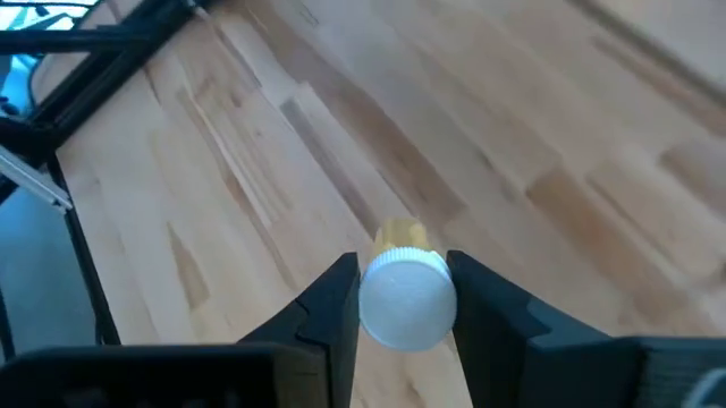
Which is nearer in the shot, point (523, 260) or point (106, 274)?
point (523, 260)

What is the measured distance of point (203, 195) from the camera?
0.432 m

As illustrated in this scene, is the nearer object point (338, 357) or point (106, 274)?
point (338, 357)

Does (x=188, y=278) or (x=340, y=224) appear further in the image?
(x=188, y=278)

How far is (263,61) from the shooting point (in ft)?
1.465

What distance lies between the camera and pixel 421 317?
3.58 inches

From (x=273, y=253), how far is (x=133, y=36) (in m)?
0.369

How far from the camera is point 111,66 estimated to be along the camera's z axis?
0.514 m

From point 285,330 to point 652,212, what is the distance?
12.79 inches

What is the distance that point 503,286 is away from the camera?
0.081 metres

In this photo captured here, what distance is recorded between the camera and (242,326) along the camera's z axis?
0.377 meters

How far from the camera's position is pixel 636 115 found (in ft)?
0.996

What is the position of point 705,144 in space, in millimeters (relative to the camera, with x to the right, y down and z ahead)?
(261, -46, 284)

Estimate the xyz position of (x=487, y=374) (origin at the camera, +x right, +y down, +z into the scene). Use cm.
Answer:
(2.4, 3.5, 7.5)

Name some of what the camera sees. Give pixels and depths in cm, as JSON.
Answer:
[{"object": "yellow bottle", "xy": [399, 285], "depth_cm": 9.0}]

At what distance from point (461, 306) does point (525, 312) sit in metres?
0.021

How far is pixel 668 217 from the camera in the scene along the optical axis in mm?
282

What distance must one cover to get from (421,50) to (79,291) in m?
0.509
